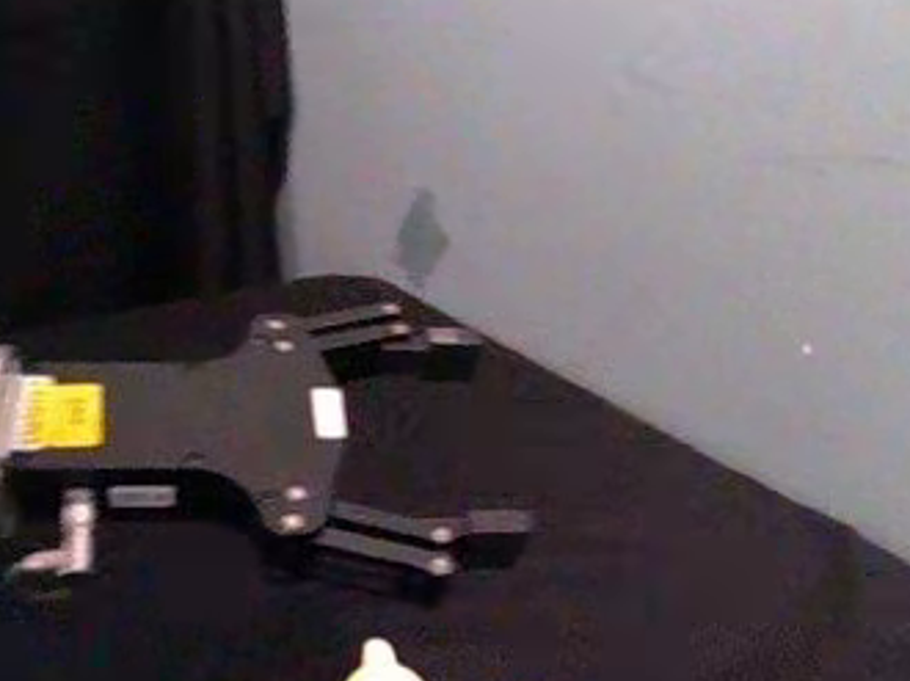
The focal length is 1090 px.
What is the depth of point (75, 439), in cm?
30.8
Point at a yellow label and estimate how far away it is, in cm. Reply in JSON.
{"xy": [64, 414], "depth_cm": 31.4}
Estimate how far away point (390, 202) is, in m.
0.815
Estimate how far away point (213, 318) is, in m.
0.778
